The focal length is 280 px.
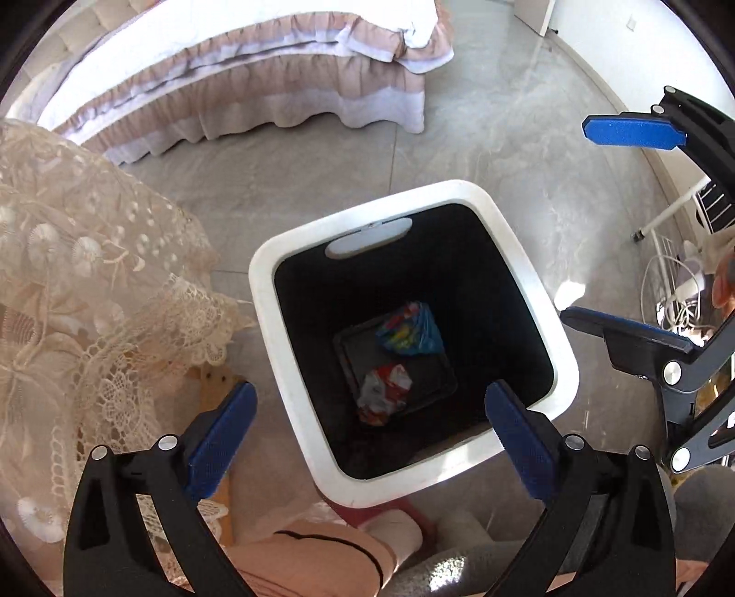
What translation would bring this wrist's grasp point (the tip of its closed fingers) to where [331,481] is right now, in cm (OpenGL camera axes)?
(-2.3, -7.3, -2.0)

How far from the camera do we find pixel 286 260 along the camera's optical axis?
205mm

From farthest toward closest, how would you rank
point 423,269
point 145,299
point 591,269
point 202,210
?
point 202,210 > point 591,269 > point 423,269 > point 145,299

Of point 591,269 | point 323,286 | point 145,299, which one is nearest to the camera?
point 145,299

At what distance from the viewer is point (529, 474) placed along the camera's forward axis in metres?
0.064

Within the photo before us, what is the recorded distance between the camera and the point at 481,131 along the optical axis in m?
0.600

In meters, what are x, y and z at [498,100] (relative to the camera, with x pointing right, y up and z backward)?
(0.409, 0.655, -0.650)

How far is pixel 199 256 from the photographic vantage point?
1.214 ft

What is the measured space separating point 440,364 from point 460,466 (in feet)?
0.854

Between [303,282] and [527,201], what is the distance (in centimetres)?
54.6

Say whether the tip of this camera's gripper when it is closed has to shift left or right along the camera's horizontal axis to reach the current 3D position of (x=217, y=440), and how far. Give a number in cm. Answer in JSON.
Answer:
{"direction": "left", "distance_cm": 4.7}

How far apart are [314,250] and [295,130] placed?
597 millimetres

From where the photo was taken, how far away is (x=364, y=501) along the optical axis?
14.6cm

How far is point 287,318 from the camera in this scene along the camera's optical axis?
0.198 meters

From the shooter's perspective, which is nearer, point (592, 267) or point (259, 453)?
point (259, 453)

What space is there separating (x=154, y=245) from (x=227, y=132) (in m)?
0.541

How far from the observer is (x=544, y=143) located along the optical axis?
59.4 centimetres

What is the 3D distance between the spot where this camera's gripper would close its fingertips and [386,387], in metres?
0.272

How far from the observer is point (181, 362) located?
0.634 ft

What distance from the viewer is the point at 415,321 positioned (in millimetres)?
414

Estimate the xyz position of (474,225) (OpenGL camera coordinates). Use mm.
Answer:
(88, 69, -221)

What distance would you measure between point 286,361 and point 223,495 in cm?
38.9

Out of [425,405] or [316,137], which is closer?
[425,405]

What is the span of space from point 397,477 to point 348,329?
0.918ft

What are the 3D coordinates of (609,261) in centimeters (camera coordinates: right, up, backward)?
(57.3, 11.0, -48.8)

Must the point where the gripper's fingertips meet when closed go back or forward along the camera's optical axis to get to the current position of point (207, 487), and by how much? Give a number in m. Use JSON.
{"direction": "back", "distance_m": 0.071}

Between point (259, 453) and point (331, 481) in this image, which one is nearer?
point (331, 481)
